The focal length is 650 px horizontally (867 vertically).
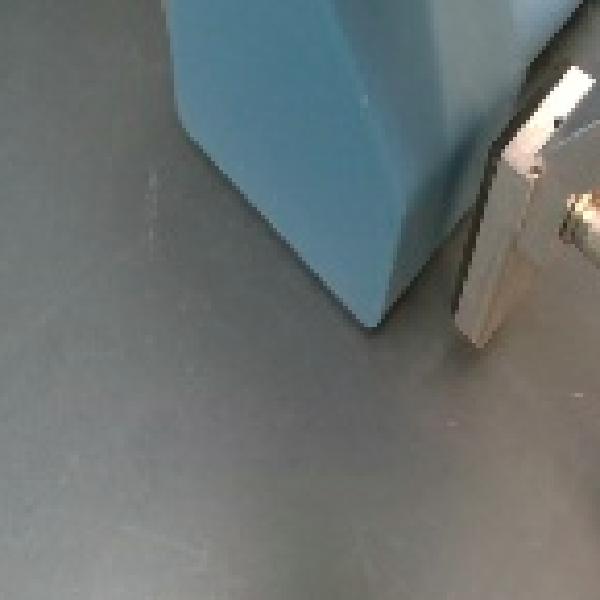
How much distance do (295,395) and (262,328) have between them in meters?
0.013

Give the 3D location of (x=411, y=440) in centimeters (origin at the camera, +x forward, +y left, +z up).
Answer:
(13.0, -2.2, -2.1)

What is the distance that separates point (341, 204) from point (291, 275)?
26 millimetres

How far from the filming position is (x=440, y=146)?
11.4cm

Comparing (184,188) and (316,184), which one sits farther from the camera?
(184,188)

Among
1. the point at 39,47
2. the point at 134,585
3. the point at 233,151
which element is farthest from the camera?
the point at 39,47

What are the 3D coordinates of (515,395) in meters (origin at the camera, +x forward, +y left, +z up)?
(0.134, -0.044, -0.015)

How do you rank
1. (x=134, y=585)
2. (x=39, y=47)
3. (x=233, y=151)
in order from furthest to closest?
(x=39, y=47)
(x=233, y=151)
(x=134, y=585)

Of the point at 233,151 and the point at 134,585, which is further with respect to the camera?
the point at 233,151

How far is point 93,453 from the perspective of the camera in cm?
12.7

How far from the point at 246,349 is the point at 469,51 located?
0.206 ft

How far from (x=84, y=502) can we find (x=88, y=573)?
1.0cm

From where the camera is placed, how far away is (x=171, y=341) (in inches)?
5.38

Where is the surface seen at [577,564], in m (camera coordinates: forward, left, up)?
(0.121, -0.052, -0.037)

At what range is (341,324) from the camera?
13.9 centimetres

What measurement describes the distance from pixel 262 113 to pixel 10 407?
0.067 metres

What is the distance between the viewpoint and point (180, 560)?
120 mm

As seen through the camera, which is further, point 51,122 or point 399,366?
point 51,122

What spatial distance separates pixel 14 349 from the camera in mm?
135

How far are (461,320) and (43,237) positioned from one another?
0.305ft

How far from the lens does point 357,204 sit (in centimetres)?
11.7

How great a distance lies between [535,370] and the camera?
0.136 meters

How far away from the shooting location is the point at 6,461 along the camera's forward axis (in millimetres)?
126
